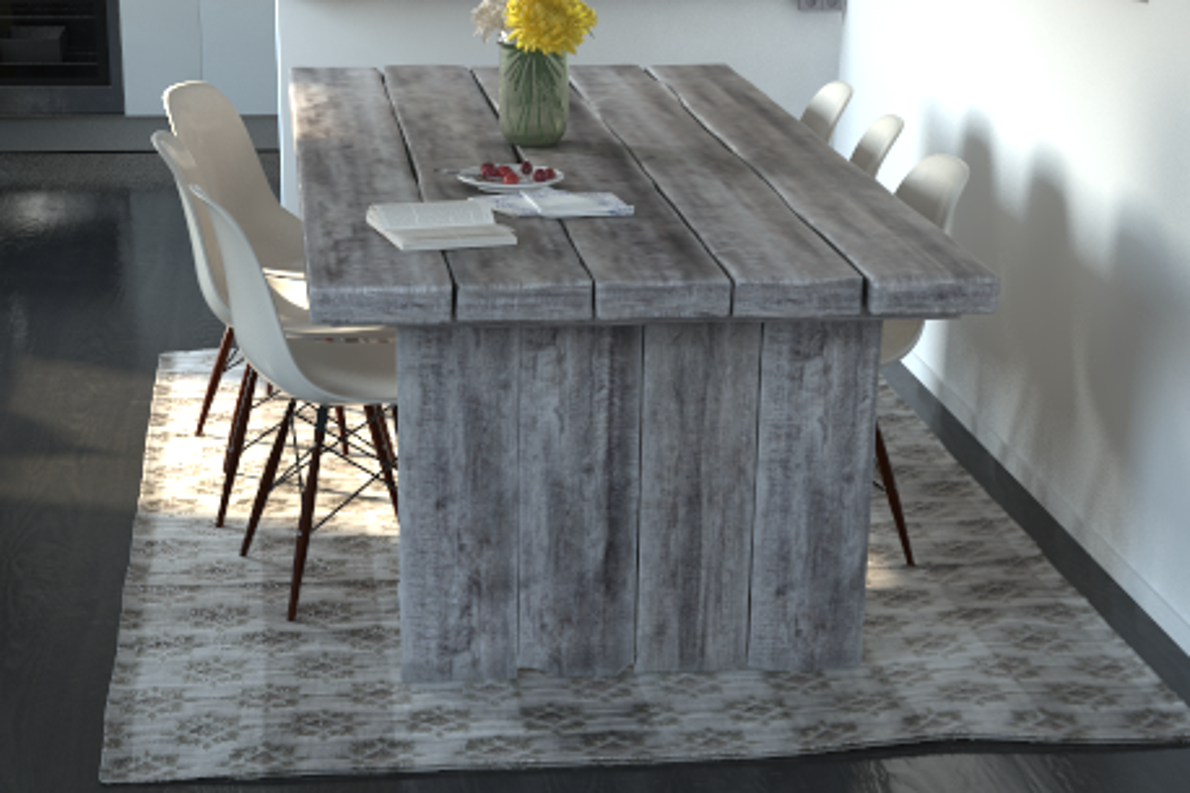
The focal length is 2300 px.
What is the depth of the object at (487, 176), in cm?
439.2
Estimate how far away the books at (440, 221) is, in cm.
401.3
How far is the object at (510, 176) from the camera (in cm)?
440.8
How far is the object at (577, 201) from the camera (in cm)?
424.0
